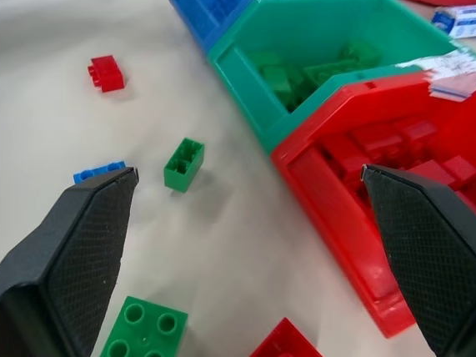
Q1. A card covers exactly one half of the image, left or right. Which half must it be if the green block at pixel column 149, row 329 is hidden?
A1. left

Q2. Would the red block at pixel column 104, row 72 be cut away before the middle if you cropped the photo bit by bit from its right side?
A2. no

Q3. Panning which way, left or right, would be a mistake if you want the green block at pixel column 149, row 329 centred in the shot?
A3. right

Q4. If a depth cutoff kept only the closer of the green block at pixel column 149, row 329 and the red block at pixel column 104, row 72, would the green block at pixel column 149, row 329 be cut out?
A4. no

